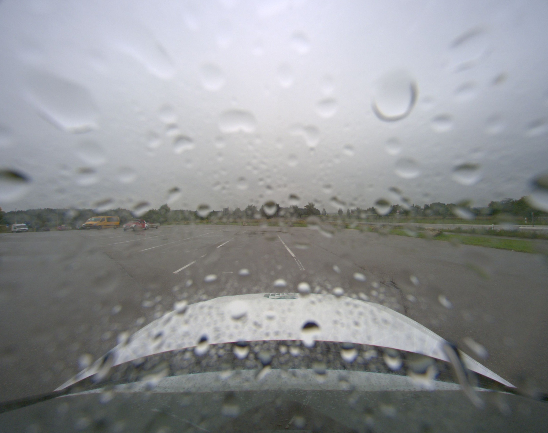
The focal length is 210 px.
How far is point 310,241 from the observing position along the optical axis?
1248 cm

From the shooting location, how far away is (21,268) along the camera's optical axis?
6.59 metres

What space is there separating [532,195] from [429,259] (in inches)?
1793

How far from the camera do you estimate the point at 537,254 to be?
6921 mm

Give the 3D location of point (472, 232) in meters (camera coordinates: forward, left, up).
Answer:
(22.92, -21.77, -1.93)

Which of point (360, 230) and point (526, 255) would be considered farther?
point (360, 230)

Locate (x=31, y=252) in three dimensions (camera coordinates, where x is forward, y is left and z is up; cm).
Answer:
(971, 1168, -175)

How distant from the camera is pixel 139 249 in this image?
10236 millimetres

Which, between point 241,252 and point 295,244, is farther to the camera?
point 295,244

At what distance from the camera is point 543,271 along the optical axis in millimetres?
4988

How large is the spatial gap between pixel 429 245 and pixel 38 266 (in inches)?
603

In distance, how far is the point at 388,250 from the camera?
8.47 meters

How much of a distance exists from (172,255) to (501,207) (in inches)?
3921

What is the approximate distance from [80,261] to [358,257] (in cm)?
1018

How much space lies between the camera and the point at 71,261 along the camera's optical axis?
7.72m

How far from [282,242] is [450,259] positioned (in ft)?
25.3

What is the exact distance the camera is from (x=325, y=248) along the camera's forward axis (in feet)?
31.7

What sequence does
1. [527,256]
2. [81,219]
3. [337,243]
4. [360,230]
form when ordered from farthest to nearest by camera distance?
[81,219] → [360,230] → [337,243] → [527,256]

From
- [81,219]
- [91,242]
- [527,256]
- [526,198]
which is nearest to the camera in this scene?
[527,256]

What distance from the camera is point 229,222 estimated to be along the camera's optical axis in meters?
43.1

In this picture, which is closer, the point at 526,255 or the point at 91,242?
the point at 526,255

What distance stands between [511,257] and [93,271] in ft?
42.9

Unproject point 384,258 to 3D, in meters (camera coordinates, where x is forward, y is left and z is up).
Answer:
(7.04, -3.68, -1.48)
